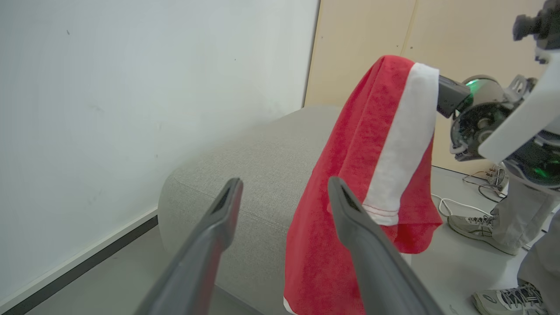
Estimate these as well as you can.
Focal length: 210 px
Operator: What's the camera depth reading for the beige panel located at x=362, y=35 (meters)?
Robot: approximately 1.276 meters
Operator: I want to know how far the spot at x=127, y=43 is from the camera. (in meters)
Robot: approximately 0.516 meters
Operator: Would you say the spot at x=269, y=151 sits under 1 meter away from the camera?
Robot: yes
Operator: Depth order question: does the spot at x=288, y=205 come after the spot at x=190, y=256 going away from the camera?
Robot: yes
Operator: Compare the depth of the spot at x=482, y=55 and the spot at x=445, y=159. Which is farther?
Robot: the spot at x=445, y=159
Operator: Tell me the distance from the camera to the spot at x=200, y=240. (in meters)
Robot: approximately 0.073 meters
